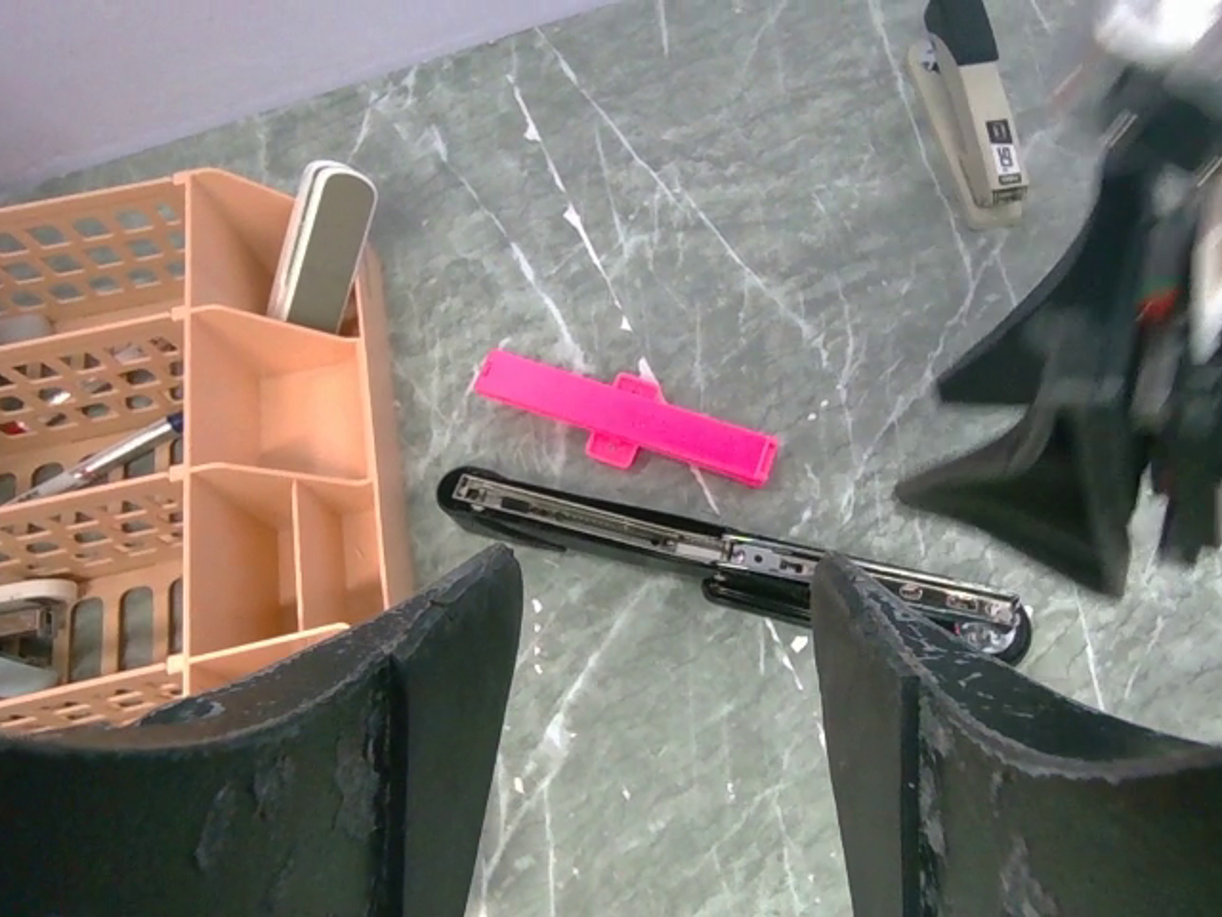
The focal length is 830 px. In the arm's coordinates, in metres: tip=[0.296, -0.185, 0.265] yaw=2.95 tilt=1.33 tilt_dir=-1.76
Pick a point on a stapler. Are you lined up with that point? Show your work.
Stapler: pixel (955, 81)
Where the gripper would land if lowered vertically: (677, 737)
Offset right in the image ~ 0.155 m
Offset up in the image ~ 0.366 m
Image right, in the arm's axes = (cos(yaw), sin(yaw)) = (cos(2.95), sin(2.95)) = (-0.982, 0.190)
Image up, in the arm's axes = (-sin(yaw), cos(yaw)) = (-0.190, -0.982)
Move = offset right * image right + offset up * image up = 0.155 * (-0.982, 0.190) + 0.366 * (-0.190, -0.982) = (-0.222, -0.330) m
New position = tip + move = (0.296, -0.185) + (-0.222, -0.330) = (0.074, -0.515) m
Length of the move = sqrt((-0.222)**2 + (-0.330)**2) = 0.398 m
Lined up (within 0.02 m)? 0.398 >= 0.02, so no
